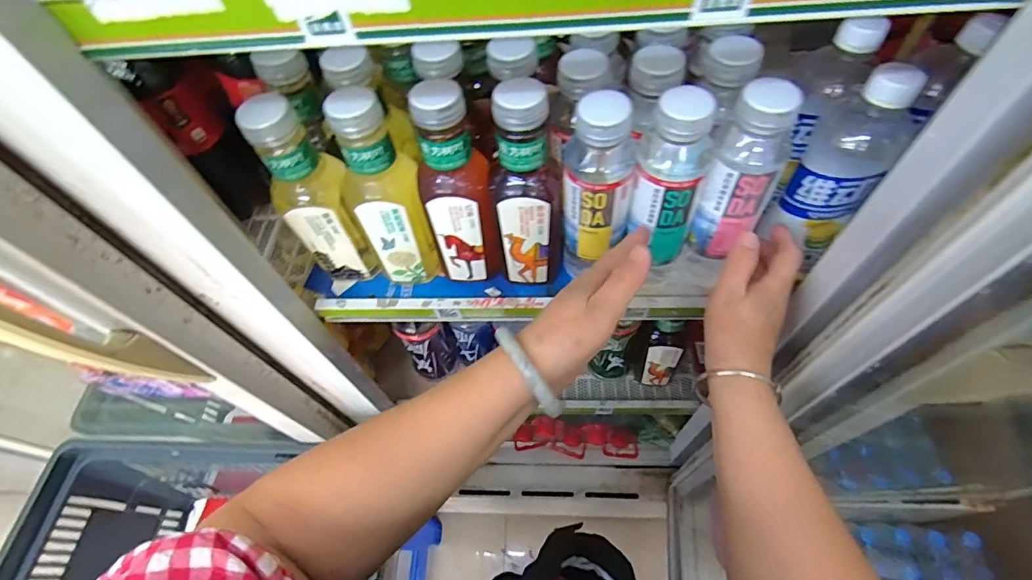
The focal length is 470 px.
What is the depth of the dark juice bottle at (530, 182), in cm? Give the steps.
Endpoints: (510, 79), (538, 286)
Physical size ≈ 18.1 cm
Size in pixels = sqrt((538 - 510)^2 + (286 - 79)^2) = 209 px
Distance from the camera = focal length * physical size / size in pixels = 470 * 18.1 / 209 = 40.7 cm
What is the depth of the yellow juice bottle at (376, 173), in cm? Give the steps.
Endpoints: (358, 86), (404, 284)
Physical size ≈ 18.4 cm
Size in pixels = sqrt((404 - 358)^2 + (284 - 86)^2) = 203 px
Distance from the camera = focal length * physical size / size in pixels = 470 * 18.4 / 203 = 42.6 cm
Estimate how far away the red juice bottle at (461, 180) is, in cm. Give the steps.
Endpoints: (439, 79), (469, 282)
Physical size ≈ 18.3 cm
Size in pixels = sqrt((469 - 439)^2 + (282 - 79)^2) = 205 px
Distance from the camera = focal length * physical size / size in pixels = 470 * 18.3 / 205 = 42.0 cm
